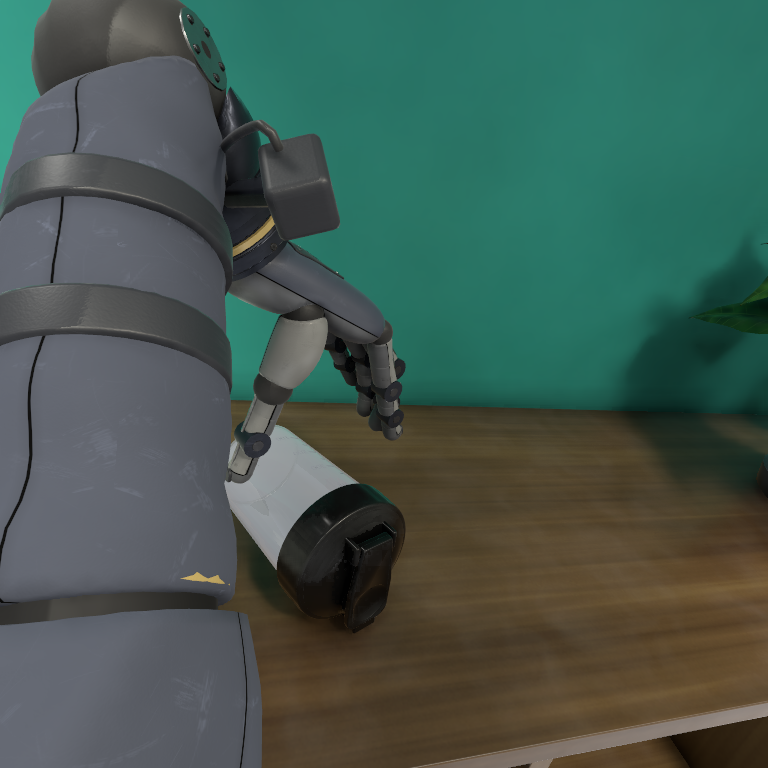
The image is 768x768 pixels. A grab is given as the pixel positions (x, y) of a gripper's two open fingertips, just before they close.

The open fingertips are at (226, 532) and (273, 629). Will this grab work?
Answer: No

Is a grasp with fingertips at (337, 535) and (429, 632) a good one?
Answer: No

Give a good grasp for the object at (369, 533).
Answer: [[290, 522], [404, 568]]

